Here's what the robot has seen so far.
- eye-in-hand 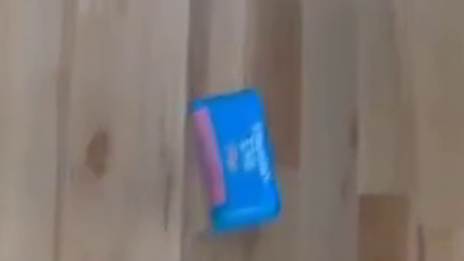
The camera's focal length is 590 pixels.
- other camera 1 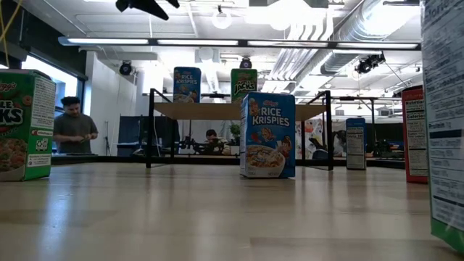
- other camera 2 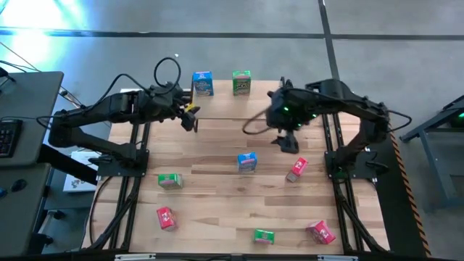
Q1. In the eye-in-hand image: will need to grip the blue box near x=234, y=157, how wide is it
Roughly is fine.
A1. 41 mm

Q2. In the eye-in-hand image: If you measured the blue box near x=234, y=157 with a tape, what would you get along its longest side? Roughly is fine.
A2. 76 mm

